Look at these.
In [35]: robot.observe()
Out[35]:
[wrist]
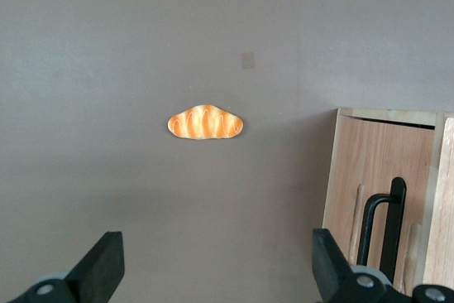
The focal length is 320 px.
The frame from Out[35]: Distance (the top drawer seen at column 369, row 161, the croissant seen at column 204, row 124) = 11.0 in
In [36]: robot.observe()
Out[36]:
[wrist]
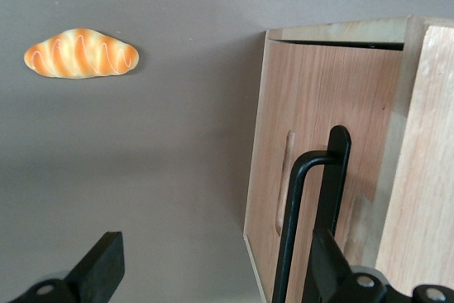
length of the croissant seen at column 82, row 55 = 5.4 in
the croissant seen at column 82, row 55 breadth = 2.4 in
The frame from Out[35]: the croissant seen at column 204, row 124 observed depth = 22.6 in
